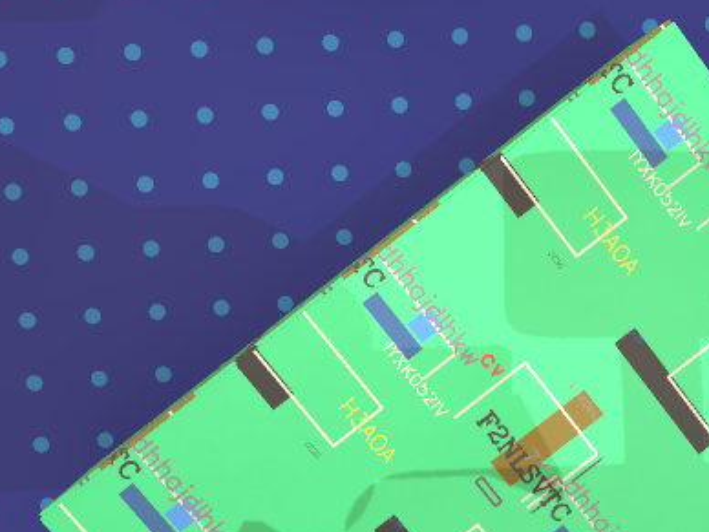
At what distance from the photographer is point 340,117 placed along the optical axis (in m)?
0.160

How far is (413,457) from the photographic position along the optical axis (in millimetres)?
142

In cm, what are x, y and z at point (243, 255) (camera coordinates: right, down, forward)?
(-2.8, -0.3, 16.5)

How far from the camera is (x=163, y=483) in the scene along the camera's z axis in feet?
0.481

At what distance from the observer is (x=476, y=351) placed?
0.454ft

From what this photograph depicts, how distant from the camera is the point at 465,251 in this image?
0.136 meters

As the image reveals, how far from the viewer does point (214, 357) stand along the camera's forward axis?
16.9 cm

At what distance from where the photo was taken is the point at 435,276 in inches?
5.40

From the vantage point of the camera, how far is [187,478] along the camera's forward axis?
0.479ft

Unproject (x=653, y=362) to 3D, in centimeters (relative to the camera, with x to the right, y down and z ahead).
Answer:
(6.8, 2.2, 13.6)
